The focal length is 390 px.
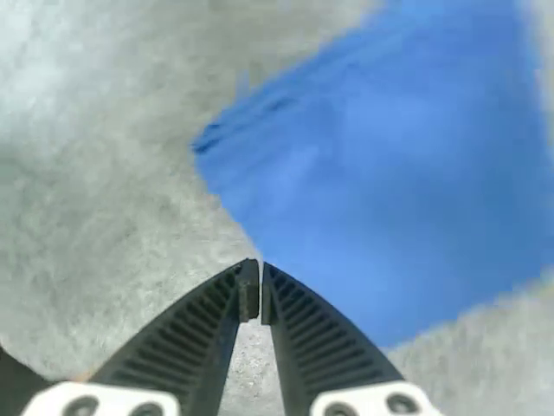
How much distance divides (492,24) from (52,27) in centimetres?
20.1

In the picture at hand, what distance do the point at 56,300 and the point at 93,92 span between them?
0.404ft

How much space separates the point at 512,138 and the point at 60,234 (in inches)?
9.73

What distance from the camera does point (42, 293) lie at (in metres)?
0.23

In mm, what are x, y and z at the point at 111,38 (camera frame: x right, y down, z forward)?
(-80, -78, 180)

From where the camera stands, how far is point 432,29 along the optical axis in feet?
0.59

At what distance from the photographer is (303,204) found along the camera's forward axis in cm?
21.6

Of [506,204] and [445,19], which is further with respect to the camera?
[506,204]

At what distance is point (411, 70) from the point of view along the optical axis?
0.617 ft

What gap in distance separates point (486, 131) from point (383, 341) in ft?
0.47

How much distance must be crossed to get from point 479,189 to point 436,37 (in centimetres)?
8.3

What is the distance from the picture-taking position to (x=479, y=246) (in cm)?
22.8

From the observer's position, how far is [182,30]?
0.590 feet

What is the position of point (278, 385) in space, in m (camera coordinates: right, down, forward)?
(-0.005, 0.118, 0.261)

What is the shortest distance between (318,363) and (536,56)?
0.18 meters

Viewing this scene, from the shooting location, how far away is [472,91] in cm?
19.2

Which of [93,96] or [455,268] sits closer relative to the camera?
[93,96]

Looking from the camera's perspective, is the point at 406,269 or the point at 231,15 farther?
the point at 406,269

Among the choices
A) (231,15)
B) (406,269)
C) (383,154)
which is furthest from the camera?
(406,269)

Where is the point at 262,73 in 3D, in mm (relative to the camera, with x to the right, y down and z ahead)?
(-11, -65, 188)

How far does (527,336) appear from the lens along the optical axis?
0.832 feet

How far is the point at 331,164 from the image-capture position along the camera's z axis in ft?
0.68

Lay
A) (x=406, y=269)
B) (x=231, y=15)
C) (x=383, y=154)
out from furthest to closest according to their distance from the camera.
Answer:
1. (x=406, y=269)
2. (x=383, y=154)
3. (x=231, y=15)
